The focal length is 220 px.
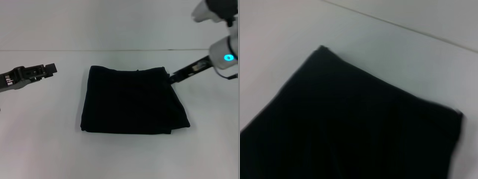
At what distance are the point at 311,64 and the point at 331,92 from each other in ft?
0.237

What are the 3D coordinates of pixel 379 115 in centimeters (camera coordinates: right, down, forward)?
(2.5, 3.4, 30.8)

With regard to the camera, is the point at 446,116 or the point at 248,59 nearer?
the point at 446,116

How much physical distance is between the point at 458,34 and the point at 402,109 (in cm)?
15.5

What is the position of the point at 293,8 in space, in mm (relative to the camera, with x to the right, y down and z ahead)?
(-142, -171, 475)

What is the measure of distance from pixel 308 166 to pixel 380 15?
281mm

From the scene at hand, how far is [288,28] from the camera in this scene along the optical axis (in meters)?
0.448

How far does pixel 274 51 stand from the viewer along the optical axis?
422 mm

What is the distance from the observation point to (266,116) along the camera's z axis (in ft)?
1.139

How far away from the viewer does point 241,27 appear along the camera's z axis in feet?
1.577

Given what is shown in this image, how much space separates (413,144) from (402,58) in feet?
0.448

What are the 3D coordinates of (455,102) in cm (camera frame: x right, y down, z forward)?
(12.3, 1.6, 29.9)

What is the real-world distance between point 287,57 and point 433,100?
0.261 metres

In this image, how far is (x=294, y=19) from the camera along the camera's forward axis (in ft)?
1.505

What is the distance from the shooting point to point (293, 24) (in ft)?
1.483

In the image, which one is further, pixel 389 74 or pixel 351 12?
pixel 351 12

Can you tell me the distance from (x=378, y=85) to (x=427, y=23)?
5.59 inches

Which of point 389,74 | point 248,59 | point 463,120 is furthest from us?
point 248,59

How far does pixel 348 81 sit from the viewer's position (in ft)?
1.156

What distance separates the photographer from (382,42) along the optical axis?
1.244ft

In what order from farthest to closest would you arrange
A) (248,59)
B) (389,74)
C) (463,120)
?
(248,59)
(389,74)
(463,120)

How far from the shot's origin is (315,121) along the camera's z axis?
1.069ft

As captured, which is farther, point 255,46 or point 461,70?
point 255,46
